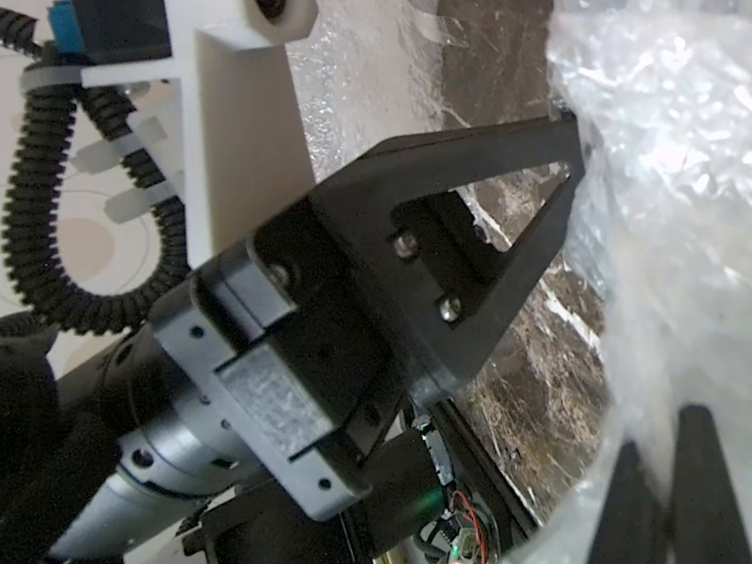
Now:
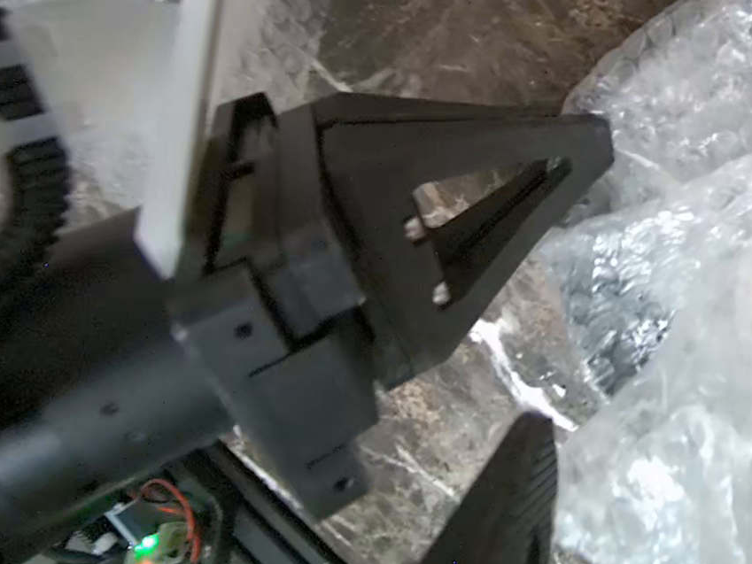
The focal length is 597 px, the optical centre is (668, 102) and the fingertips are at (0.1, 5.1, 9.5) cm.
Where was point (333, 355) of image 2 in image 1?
[278, 358]
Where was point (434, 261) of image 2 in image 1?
[429, 278]
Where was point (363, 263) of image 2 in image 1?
[349, 280]
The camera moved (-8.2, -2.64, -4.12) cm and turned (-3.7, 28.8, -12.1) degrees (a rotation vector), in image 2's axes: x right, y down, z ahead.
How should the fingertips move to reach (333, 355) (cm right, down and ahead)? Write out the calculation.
Same point in image 1: (278, 358)
Lens distortion: small
Corrected for the turn = (278, 358) rotated by (3.7, -28.8, 12.1) degrees = (-524, 298)
Disparity in x = -524 - 333 = -857 px
Pixels from centre = -524 - 668 = -1192 px
Depth = (focal length * move right - pixels from centre * move ahead) / disparity = (597 * (-8.2) - (-1192) * (-4.12)) / (-857) = (-4895.4 - 4911.04) / (-857) = -9806.44 / (-857) = 11.4 cm
Right of the camera: about -6.4 cm
Down from the camera: about 4.5 cm
Offset = (right, down, depth) - fingertips = (-6.4, 4.5, 11.4) - (0.1, 5.1, 9.5) = (-6.5, -0.6, 1.9) cm
Between the fingers? no
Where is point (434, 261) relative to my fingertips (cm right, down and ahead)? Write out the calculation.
Same point in image 1: (429, 278)
Lens distortion: small
Corrected for the turn = (429, 278) rotated by (3.7, -28.8, 12.1) degrees = (-98, 190)
Disparity in x = -98 - 434 = -532 px
Pixels from centre = -98 - 668 = -766 px
Depth = (focal length * move right - pixels from centre * move ahead) / disparity = (597 * (-8.2) - (-766) * (-4.12)) / (-532) = (-4895.4 - 3155.92) / (-532) = -8051.32 / (-532) = 15.1 cm
Right of the camera: about -6.0 cm
Down from the camera: about 3.8 cm
Offset = (right, down, depth) - fingertips = (-6.0, 3.8, 15.1) - (0.1, 5.1, 9.5) = (-6.1, -1.3, 5.6) cm
Between the fingers? no
